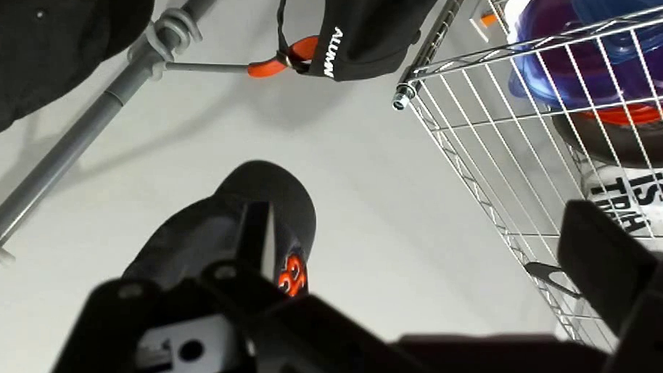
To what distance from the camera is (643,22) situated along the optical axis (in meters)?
0.486

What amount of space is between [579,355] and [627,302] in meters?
0.046

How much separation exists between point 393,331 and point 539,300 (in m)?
0.504

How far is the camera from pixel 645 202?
99.7 cm

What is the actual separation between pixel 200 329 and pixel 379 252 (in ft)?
3.145

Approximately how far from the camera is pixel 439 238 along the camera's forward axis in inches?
45.90

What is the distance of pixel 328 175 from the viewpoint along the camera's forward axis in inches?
39.60

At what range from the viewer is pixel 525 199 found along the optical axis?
4.551 feet

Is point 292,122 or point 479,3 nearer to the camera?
point 292,122

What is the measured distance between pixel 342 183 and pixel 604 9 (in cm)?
52.5

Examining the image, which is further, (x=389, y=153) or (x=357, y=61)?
(x=389, y=153)

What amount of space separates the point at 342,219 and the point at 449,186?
0.320m

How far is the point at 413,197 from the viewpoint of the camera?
113.4 cm

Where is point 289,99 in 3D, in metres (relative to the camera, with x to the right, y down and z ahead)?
(-0.078, -0.161, 0.970)

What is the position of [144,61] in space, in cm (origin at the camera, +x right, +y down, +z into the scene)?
(-23.6, -15.8, 66.3)

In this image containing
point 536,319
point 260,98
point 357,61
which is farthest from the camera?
point 536,319

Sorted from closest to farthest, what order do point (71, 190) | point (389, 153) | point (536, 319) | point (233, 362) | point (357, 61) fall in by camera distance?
point (233, 362)
point (357, 61)
point (71, 190)
point (389, 153)
point (536, 319)

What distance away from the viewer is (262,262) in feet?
0.419

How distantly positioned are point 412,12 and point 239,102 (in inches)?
19.71

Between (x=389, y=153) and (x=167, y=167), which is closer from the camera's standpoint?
(x=167, y=167)

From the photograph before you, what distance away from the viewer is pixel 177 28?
2.253 ft

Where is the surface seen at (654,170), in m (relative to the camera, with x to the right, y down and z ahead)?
(0.562, -0.028, 0.939)

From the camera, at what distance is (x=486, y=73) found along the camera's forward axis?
4.437ft
